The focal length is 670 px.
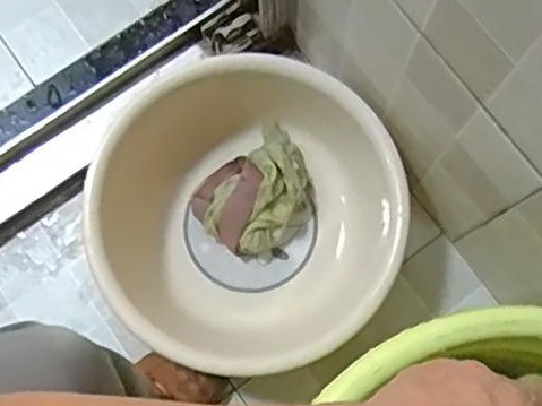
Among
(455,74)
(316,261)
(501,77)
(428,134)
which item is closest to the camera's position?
(501,77)

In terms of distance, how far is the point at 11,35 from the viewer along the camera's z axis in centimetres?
79.6

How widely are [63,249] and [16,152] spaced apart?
12.2 centimetres

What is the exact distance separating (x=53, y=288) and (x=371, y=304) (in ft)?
1.208

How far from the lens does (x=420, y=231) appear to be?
76.3cm

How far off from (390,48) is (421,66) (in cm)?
4.2

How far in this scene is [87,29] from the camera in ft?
2.612

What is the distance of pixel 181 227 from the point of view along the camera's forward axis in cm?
77.6

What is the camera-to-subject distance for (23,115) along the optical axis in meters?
0.768

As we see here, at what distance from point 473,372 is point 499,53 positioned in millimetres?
215

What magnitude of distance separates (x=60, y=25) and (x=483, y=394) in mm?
669

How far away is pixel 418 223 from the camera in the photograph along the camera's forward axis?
757mm

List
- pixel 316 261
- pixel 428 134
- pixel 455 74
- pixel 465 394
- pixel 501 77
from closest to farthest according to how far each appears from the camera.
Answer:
pixel 465 394 < pixel 501 77 < pixel 455 74 < pixel 428 134 < pixel 316 261

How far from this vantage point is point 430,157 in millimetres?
645

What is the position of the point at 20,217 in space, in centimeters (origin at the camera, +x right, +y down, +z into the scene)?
(-28.3, 1.7, 76.0)

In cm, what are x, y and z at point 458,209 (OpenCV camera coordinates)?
(19.3, 0.7, 67.9)

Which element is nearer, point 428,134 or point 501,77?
point 501,77

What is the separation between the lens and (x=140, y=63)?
0.767 meters

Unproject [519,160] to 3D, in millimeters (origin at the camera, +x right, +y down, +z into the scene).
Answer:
(189, -33, 502)

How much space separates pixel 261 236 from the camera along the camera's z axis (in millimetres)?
728

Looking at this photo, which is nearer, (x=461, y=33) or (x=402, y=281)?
(x=461, y=33)

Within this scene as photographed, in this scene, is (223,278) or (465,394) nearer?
(465,394)

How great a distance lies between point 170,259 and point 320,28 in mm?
316
